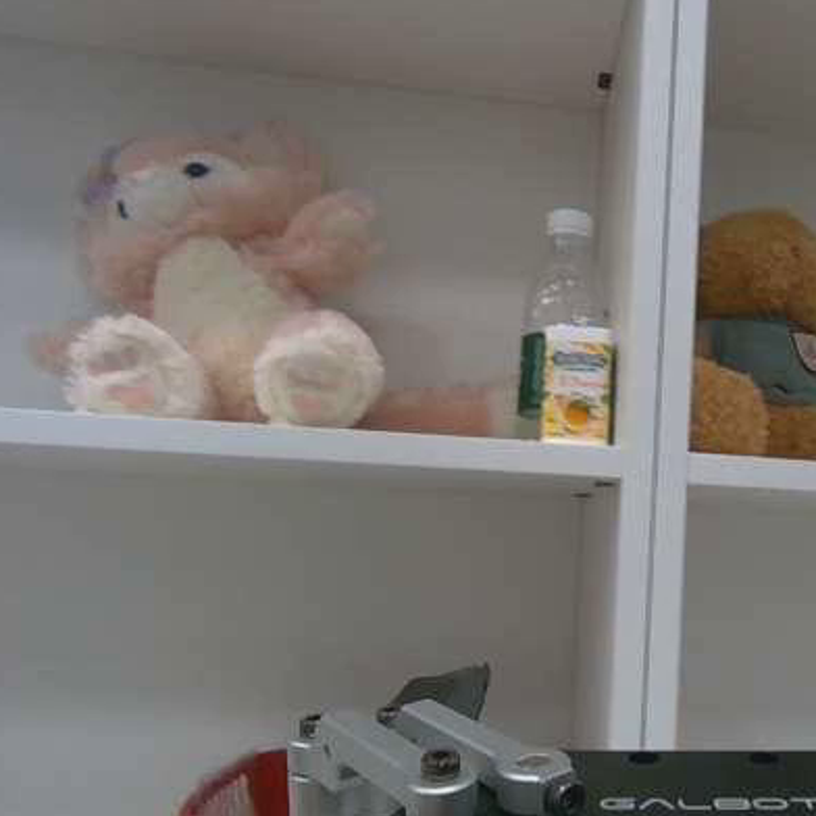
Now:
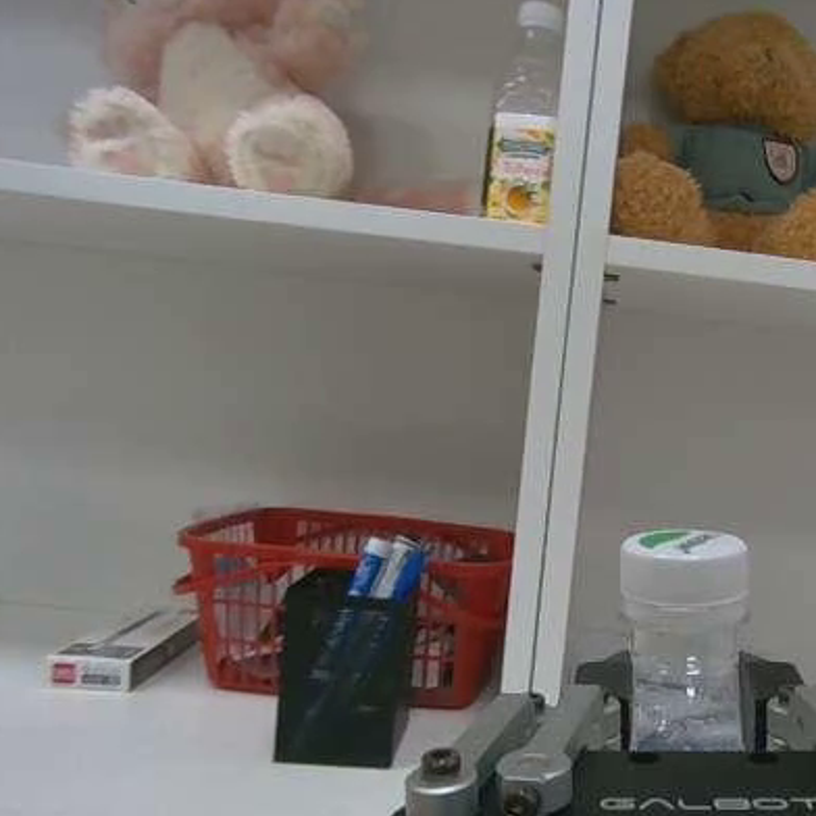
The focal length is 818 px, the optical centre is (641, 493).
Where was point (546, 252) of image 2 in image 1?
[624, 477]
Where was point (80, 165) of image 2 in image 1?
[83, 403]
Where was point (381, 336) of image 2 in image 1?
[388, 545]
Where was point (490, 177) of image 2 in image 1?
[542, 391]
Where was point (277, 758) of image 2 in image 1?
out of view
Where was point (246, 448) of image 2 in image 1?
[232, 682]
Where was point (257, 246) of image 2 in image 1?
[270, 471]
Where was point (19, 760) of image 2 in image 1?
out of view
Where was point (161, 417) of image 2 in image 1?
[130, 654]
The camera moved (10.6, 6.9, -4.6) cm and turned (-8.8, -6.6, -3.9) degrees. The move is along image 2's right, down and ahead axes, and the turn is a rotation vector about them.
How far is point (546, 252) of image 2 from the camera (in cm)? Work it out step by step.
Same point in image 1: (624, 477)
Lens distortion: small
Corrected for the turn = (624, 477) rotated by (8.8, 6.6, 3.9) degrees = (725, 352)
Parallax in x = 725 - 546 = 179 px
Pixels from centre = 725 - 641 = 84 px
Depth = (focal length × move right - pixels from centre × move ahead) / parallax = (818 × 10.6 - 84 × (-4.6)) / 179 = (8670.8 - (-386.4)) / 179 = 9057.2 / 179 = 50.6 cm
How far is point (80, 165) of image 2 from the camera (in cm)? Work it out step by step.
Same point in image 1: (83, 403)
Lens distortion: small
Corrected for the turn = (83, 403) rotated by (8.8, 6.6, 3.9) degrees = (208, 250)
Parallax in x = 208 - 80 = 128 px
Pixels from centre = 208 - 641 = -433 px
Depth = (focal length × move right - pixels from centre × move ahead) / parallax = (818 × 10.6 - (-433) × (-4.6)) / 128 = (8670.8 - 1991.8) / 128 = 6679 / 128 = 52.2 cm
